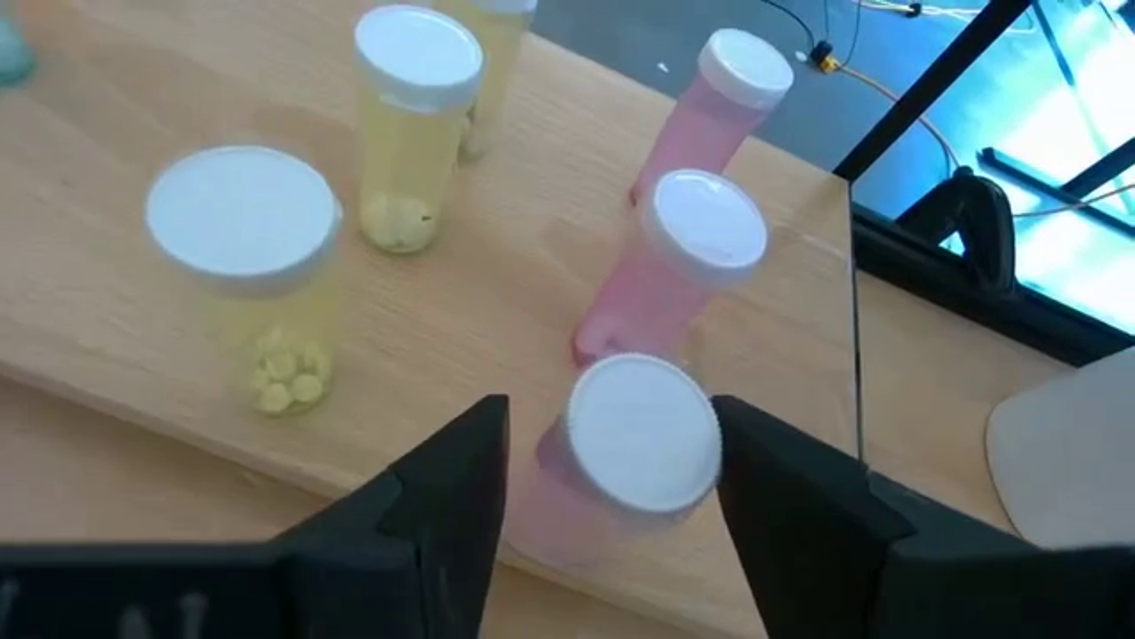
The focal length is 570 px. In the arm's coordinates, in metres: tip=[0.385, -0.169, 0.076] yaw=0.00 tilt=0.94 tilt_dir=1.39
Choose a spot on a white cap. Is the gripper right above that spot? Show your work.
White cap: pixel (415, 47)
Going straight down, the gripper lands at: (617, 410)
Offset right in the picture: about -0.047 m
Offset up in the picture: about 0.064 m
Picture right, in the arm's axes = (cos(yaw), sin(yaw)) = (cos(0.00), sin(0.00)) = (1.000, 0.000)
Picture up, in the arm's axes = (-sin(yaw), cos(yaw)) = (0.000, 1.000)
Move = offset right * picture right + offset up * picture up = -0.047 * (1.000, 0.000) + 0.064 * (0.000, 1.000) = (-0.047, 0.064) m
Target = tip + move = (0.385, -0.169) + (-0.047, 0.064) = (0.338, -0.105) m
Distance to move = sqrt((-0.047)^2 + 0.064^2) = 0.079 m
Lined up (within 0.02 m)? 0.079 >= 0.02, so no
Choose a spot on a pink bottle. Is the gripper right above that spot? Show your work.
Pink bottle: pixel (731, 98)
Going straight down, the gripper lands at: (617, 410)
Offset right in the picture: about 0.039 m
Offset up in the picture: about 0.098 m
Picture right, in the arm's axes = (cos(yaw), sin(yaw)) = (cos(0.00), sin(0.00)) = (1.000, 0.000)
Picture up, in the arm's axes = (-sin(yaw), cos(yaw)) = (0.000, 1.000)
Move = offset right * picture right + offset up * picture up = 0.039 * (1.000, 0.000) + 0.098 * (0.000, 1.000) = (0.039, 0.098) m
Target = tip + move = (0.385, -0.169) + (0.039, 0.098) = (0.424, -0.071) m
Distance to move = sqrt(0.039^2 + 0.098^2) = 0.105 m
Lined up (within 0.02 m)? 0.105 >= 0.02, so no
